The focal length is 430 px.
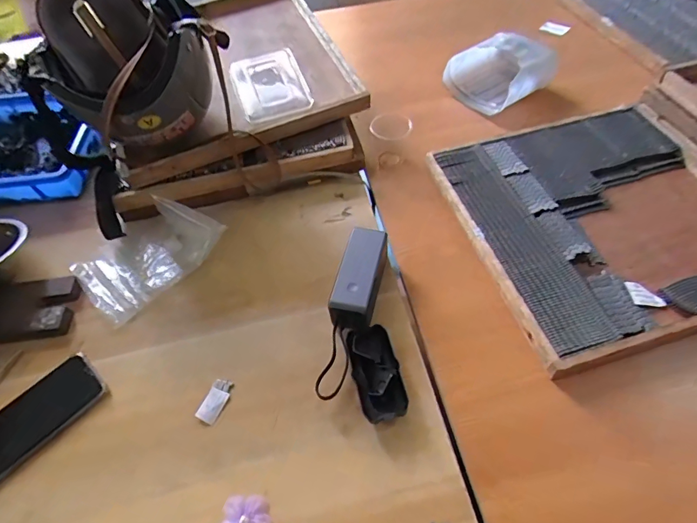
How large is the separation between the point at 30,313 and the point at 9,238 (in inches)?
5.65

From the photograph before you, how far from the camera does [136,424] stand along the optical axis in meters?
0.497

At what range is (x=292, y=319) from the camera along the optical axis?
0.553 meters

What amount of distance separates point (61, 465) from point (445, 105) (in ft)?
2.650

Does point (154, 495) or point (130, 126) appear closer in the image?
point (154, 495)

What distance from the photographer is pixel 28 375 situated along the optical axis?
0.548 metres

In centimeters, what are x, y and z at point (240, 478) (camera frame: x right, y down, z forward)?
(-11.3, 22.8, 45.4)

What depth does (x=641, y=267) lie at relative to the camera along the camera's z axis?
56.5cm

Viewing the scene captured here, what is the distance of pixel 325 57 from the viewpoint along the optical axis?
31.42 inches

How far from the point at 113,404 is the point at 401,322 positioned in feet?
1.177

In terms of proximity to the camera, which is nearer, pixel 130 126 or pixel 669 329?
pixel 669 329

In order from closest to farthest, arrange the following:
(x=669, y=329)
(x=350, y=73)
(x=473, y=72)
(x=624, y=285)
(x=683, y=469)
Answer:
(x=683, y=469) < (x=669, y=329) < (x=624, y=285) < (x=350, y=73) < (x=473, y=72)

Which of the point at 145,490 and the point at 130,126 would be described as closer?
the point at 145,490

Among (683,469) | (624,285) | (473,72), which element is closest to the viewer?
(683,469)

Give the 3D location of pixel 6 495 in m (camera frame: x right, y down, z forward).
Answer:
(-0.362, 0.248, 0.464)

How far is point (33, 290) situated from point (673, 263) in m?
0.879

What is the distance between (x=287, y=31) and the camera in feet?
2.758

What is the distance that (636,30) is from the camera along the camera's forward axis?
0.923m

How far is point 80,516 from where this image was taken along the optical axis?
44.0 cm

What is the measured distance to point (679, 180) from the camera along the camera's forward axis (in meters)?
0.646

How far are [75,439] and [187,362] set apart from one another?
14.0cm

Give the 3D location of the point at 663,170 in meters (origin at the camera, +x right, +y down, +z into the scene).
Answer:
(0.493, -0.142, 0.660)
